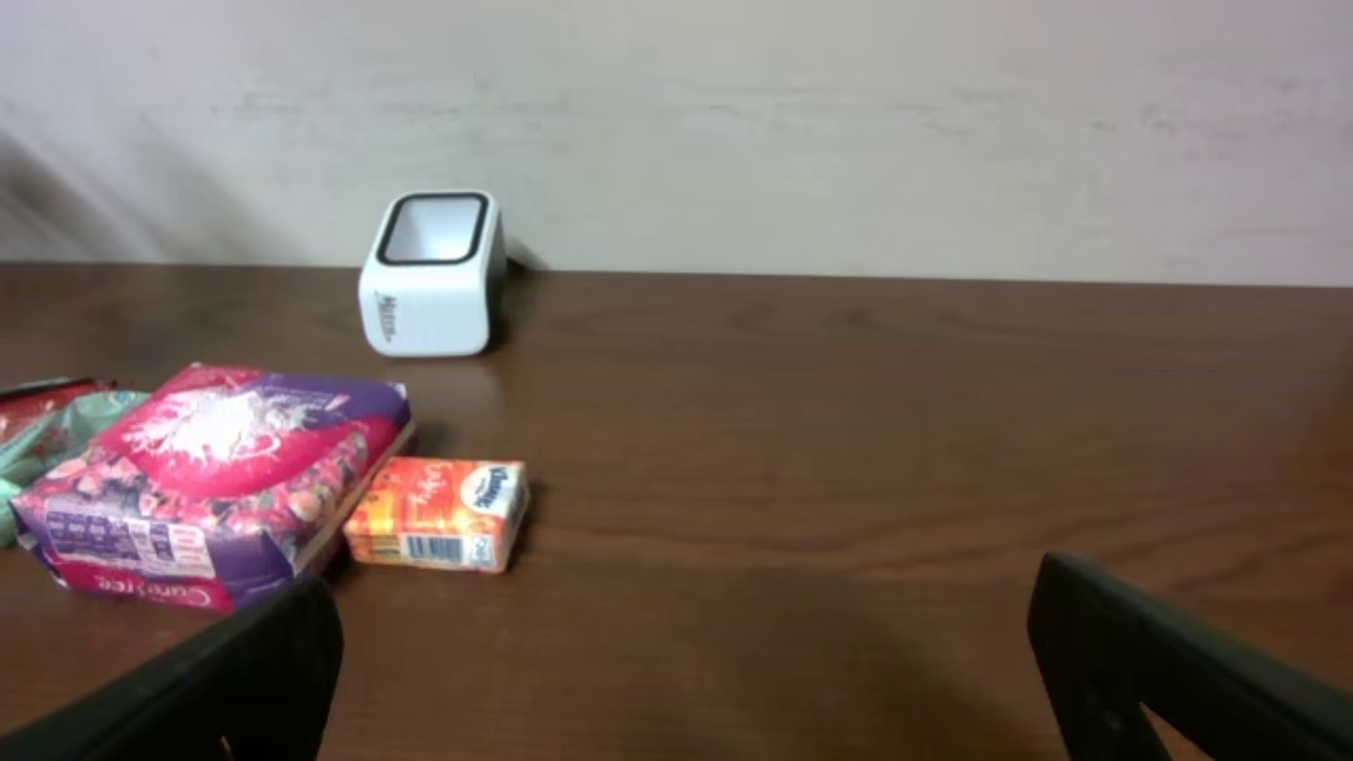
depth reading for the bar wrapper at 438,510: 306 mm
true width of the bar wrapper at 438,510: 50 mm
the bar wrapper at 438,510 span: 75 mm
